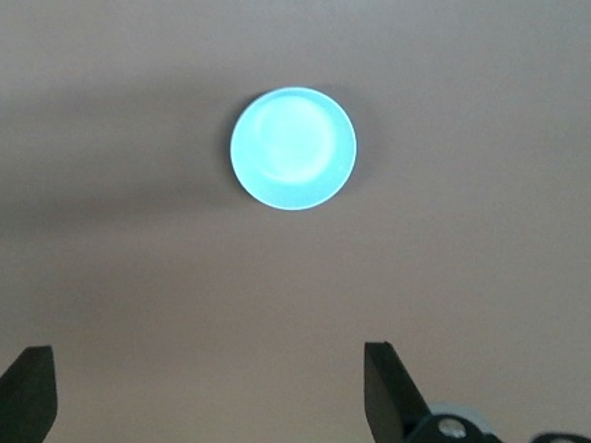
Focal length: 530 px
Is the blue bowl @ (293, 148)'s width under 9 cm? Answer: Nope
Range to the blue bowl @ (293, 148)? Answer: About 21.5 in
